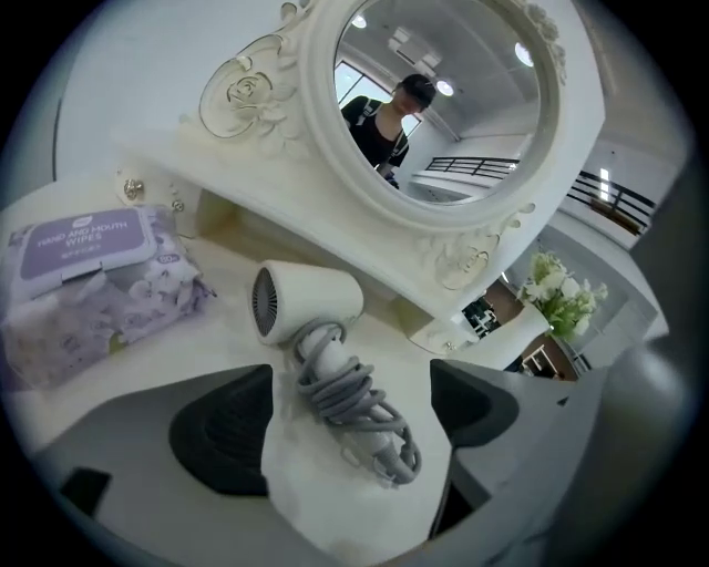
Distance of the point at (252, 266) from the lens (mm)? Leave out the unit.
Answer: 194
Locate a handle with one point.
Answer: (349, 404)
